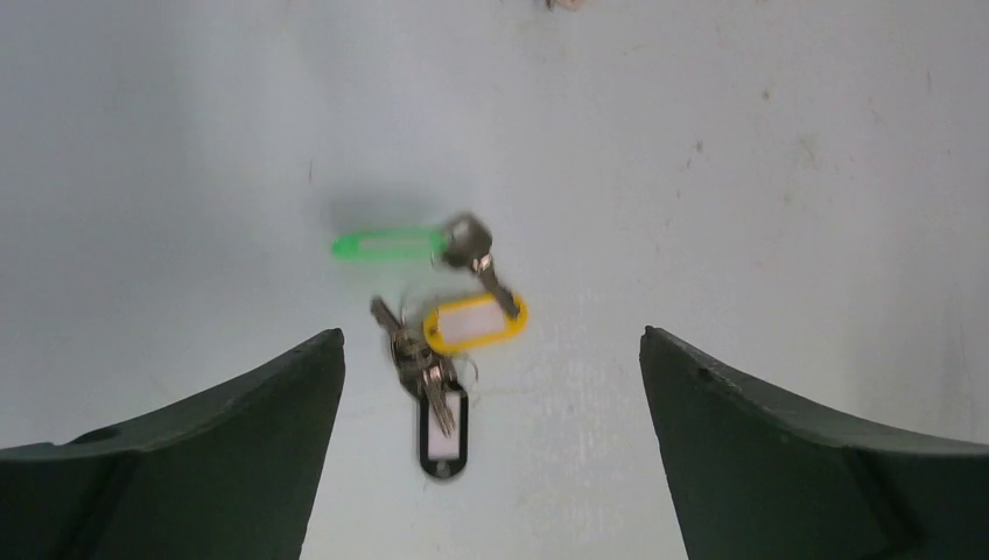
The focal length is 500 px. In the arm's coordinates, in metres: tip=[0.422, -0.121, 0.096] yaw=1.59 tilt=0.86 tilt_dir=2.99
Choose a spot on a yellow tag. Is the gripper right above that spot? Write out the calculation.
Yellow tag: pixel (476, 322)
Spot straight below the gripper: (459, 318)
Offset right in the image ≈ 0.008 m
Offset up in the image ≈ -0.002 m
Image right, in the arm's axes = (cos(yaw), sin(yaw)) = (cos(1.59), sin(1.59)) = (-0.019, 1.000)
Image up, in the arm's axes = (-sin(yaw), cos(yaw)) = (-1.000, -0.019)
Move = offset right × image right + offset up × image up = 0.008 × (-0.019, 1.000) + (-0.002) × (-1.000, -0.019) = (0.002, 0.008) m
Target = tip + move = (0.422, -0.121) + (0.002, 0.008) = (0.424, -0.113) m
Length of the move = √(0.002² + 0.008²) = 0.008 m
Lined up (within 0.02 m)? 0.008 < 0.02, so yes
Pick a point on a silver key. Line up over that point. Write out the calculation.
Silver key: pixel (477, 256)
Spot straight below the gripper: (459, 318)
Offset right in the image ≈ 0.009 m
Offset up in the image ≈ 0.029 m
Image right, in the arm's axes = (cos(yaw), sin(yaw)) = (cos(1.59), sin(1.59)) = (-0.019, 1.000)
Image up, in the arm's axes = (-sin(yaw), cos(yaw)) = (-1.000, -0.019)
Move = offset right × image right + offset up × image up = 0.009 × (-0.019, 1.000) + 0.029 × (-1.000, -0.019) = (-0.029, 0.008) m
Target = tip + move = (0.422, -0.121) + (-0.029, 0.008) = (0.393, -0.113) m
Length of the move = √((-0.029)² + 0.008²) = 0.030 m
Lined up before the move (within 0.02 m)? 0.030 ≥ 0.02, so no
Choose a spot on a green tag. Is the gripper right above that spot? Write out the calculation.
Green tag: pixel (385, 246)
Spot straight below the gripper: (459, 318)
Offset right in the image ≈ -0.032 m
Offset up in the image ≈ 0.033 m
Image right, in the arm's axes = (cos(yaw), sin(yaw)) = (cos(1.59), sin(1.59)) = (-0.019, 1.000)
Image up, in the arm's axes = (-sin(yaw), cos(yaw)) = (-1.000, -0.019)
Move = offset right × image right + offset up × image up = -0.032 × (-0.019, 1.000) + 0.033 × (-1.000, -0.019) = (-0.032, -0.033) m
Target = tip + move = (0.422, -0.121) + (-0.032, -0.033) = (0.390, -0.154) m
Length of the move = √((-0.032)² + (-0.033)²) = 0.046 m
Lined up (within 0.02 m)? 0.046 ≥ 0.02, so no
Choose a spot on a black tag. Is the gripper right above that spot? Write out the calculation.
Black tag: pixel (444, 432)
Spot straight below the gripper: (459, 318)
Offset right in the image ≈ -0.007 m
Offset up in the image ≈ -0.052 m
Image right, in the arm's axes = (cos(yaw), sin(yaw)) = (cos(1.59), sin(1.59)) = (-0.019, 1.000)
Image up, in the arm's axes = (-sin(yaw), cos(yaw)) = (-1.000, -0.019)
Move = offset right × image right + offset up × image up = -0.007 × (-0.019, 1.000) + (-0.052) × (-1.000, -0.019) = (0.052, -0.006) m
Target = tip + move = (0.422, -0.121) + (0.052, -0.006) = (0.474, -0.127) m
Length of the move = √(0.052² + (-0.006)²) = 0.052 m
Lined up (within 0.02 m)? 0.052 ≥ 0.02, so no
